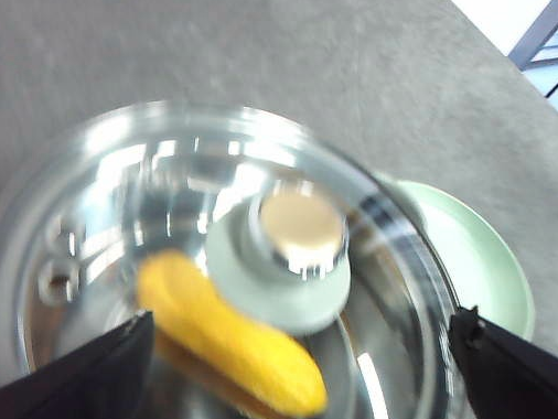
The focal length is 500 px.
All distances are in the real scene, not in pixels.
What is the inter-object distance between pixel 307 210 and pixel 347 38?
56.2 centimetres

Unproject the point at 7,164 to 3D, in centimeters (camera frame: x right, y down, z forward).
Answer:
(-21.5, -3.5, 41.3)

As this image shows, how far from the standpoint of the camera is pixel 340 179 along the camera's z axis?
330 mm

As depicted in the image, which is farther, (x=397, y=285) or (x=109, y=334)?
(x=397, y=285)

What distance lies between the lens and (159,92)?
0.521m

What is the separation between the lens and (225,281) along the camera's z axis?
0.220m

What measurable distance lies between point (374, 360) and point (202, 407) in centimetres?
11.4

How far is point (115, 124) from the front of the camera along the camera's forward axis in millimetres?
287

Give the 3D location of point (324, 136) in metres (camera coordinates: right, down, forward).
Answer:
(0.052, -0.083, 0.568)

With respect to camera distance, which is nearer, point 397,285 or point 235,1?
point 397,285

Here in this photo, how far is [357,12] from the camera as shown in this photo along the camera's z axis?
0.775 metres

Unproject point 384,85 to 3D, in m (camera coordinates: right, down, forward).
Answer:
(0.142, -0.167, 0.675)

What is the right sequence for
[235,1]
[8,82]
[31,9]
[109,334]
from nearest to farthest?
[109,334], [8,82], [31,9], [235,1]

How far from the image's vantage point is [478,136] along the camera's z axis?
2.220ft

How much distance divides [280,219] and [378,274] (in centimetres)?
13.8

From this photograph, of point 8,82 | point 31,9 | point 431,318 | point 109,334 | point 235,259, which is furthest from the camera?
point 31,9

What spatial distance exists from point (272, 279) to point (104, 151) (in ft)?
0.414

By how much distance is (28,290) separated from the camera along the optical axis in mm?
232

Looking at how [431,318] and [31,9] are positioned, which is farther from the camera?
[31,9]

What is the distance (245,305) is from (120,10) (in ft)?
1.573

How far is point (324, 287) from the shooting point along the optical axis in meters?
0.229

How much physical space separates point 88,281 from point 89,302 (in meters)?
0.011

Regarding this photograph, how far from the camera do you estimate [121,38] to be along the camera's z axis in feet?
1.814
